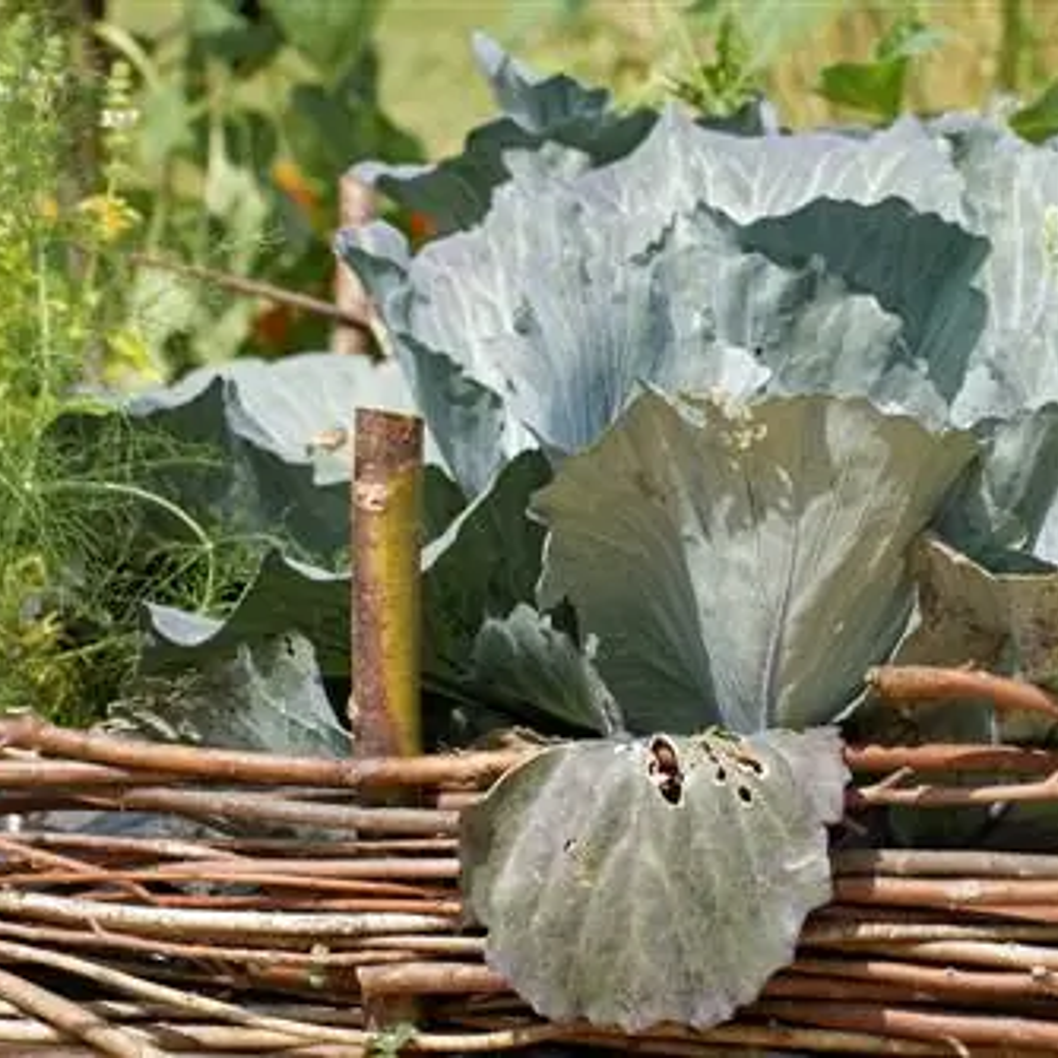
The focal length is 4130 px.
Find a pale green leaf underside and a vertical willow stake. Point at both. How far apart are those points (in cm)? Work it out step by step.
Pale green leaf underside: pixel (742, 555), depth ≈ 244.8 cm
Vertical willow stake: pixel (384, 625), depth ≈ 243.5 cm
Offset in the image plane ≈ 21.5 cm
Depth offset = 244.8 - 243.5 = 1.3 cm
Straight-line distance = sqrt(offset in the image plane^2 + depth offset^2) = sqrt(21.5^2 + 1.3^2) = 21.5 cm
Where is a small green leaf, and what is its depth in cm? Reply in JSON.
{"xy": [654, 872], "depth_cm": 234.9}
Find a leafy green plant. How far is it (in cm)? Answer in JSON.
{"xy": [758, 479], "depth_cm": 241.2}
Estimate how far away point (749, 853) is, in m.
2.342
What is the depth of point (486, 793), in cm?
237.7
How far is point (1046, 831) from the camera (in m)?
2.472
